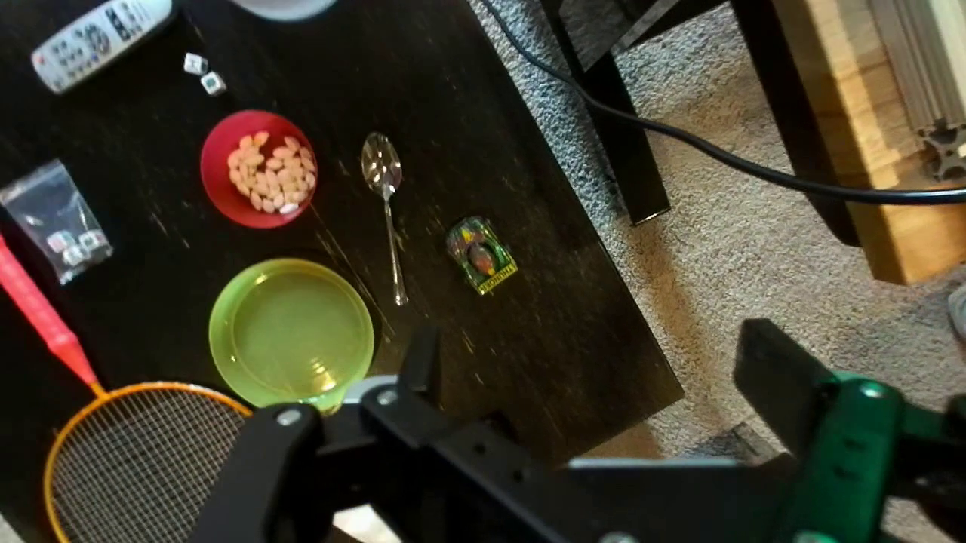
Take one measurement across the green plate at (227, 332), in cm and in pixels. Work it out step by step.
Physical size ~ 18.7 cm
Edges: (208, 326), (373, 343)
Apparent size = sqrt((373 - 208)**2 + (343 - 326)**2) = 166 px
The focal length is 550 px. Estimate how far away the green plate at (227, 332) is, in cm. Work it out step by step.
Distance from the camera = focal length * physical size / apparent size = 550 * 18.7 / 166 = 62.0 cm
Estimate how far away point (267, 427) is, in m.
0.103
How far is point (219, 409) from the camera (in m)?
0.661
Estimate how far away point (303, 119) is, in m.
0.617
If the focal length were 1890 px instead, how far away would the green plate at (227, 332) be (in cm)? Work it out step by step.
Distance from the camera = focal length * physical size / apparent size = 1890 * 18.7 / 166 = 212.9 cm
